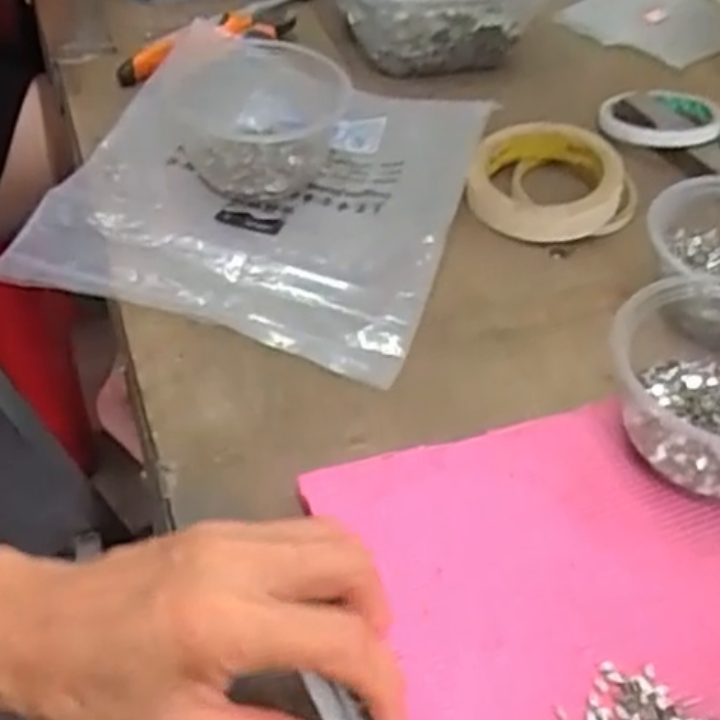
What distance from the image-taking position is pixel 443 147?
623 mm

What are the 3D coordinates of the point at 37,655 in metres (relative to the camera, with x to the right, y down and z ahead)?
(-0.104, 0.095, 0.322)

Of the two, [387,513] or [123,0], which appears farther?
[123,0]

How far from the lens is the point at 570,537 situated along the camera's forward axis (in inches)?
17.27

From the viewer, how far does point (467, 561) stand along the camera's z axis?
426 mm

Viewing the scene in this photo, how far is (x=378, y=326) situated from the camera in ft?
1.750

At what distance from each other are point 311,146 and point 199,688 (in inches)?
15.19

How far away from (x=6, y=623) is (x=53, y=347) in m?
1.009

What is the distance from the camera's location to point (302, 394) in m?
0.499

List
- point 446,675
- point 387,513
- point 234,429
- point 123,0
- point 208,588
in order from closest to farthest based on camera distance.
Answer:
point 208,588
point 446,675
point 387,513
point 234,429
point 123,0

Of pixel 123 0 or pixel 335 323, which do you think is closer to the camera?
pixel 335 323

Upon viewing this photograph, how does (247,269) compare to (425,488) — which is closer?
(425,488)

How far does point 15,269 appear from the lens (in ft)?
1.798

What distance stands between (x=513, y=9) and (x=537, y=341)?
29.0 centimetres

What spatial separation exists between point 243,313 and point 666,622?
26.8 centimetres

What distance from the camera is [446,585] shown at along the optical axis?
42.0 centimetres

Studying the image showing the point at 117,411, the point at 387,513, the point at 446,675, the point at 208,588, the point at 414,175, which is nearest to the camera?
the point at 208,588

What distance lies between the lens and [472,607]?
0.415 metres

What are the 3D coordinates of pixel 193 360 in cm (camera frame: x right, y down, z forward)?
(-8.7, 0.0, 51.2)

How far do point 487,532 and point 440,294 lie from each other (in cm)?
17.4

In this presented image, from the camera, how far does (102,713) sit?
318 millimetres

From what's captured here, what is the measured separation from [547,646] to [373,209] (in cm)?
29.7

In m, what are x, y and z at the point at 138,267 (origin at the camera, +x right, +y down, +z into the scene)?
(-0.127, -0.053, 0.559)
